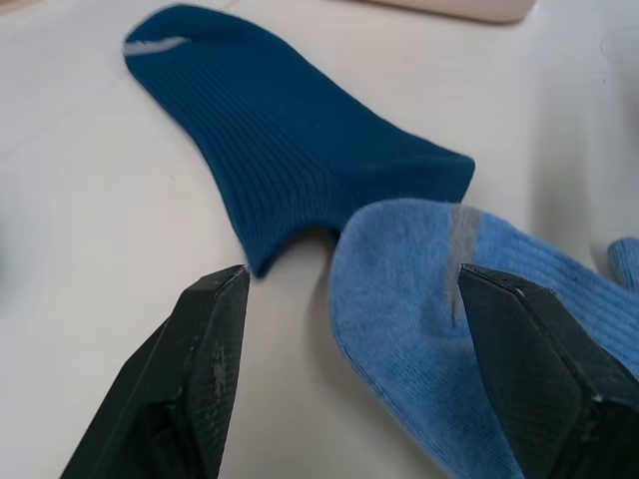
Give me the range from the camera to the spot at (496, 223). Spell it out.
five inches
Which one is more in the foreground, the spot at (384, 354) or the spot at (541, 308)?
the spot at (541, 308)
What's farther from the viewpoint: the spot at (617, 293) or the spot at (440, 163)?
the spot at (440, 163)
